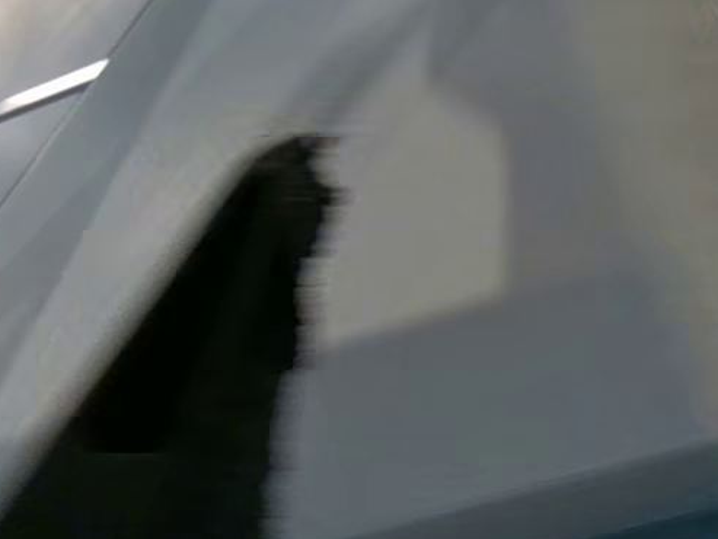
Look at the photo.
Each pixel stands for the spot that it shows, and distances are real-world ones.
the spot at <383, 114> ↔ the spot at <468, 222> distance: 3.5 inches
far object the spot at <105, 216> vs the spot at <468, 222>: the spot at <105, 216>
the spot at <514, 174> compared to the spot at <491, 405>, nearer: the spot at <491, 405>
